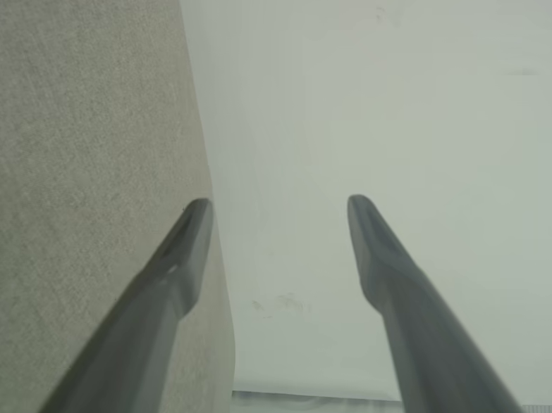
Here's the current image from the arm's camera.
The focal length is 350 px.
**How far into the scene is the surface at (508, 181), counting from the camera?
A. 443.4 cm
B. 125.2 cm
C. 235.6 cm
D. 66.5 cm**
D.

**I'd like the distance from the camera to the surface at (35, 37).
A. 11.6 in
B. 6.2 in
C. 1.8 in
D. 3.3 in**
B.

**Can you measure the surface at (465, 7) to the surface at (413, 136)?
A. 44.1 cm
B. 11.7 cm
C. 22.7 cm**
C.

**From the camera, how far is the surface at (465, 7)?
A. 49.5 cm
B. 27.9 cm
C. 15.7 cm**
A.

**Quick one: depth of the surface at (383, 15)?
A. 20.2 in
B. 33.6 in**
A.

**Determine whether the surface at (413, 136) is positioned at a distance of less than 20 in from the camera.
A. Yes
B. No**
B.

